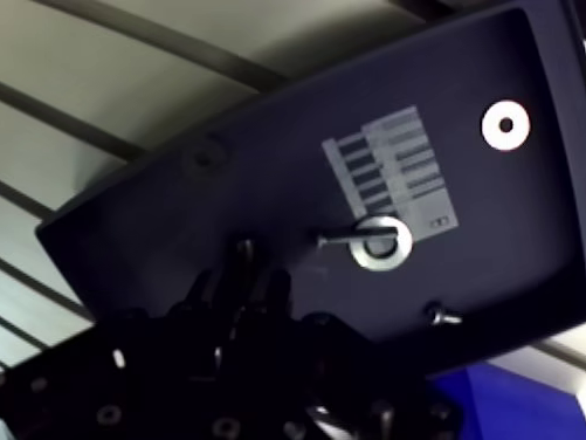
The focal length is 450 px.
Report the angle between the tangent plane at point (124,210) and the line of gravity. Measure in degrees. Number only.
90
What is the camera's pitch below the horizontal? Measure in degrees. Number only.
63
